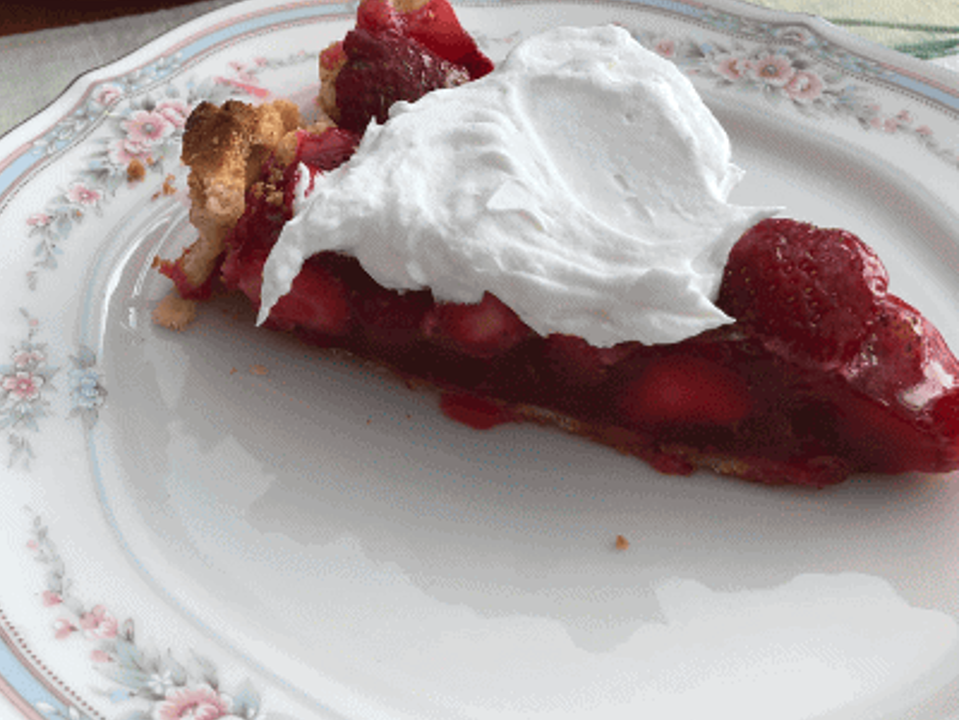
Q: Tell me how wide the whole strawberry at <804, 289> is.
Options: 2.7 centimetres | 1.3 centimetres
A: 2.7 centimetres
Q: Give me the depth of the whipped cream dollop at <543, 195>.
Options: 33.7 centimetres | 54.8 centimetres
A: 33.7 centimetres
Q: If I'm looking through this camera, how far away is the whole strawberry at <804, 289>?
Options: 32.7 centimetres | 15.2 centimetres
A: 32.7 centimetres
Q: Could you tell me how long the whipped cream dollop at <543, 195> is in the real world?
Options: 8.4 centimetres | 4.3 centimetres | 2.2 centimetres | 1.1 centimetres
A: 8.4 centimetres
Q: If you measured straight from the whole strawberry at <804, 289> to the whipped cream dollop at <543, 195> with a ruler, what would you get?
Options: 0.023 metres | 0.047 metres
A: 0.047 metres
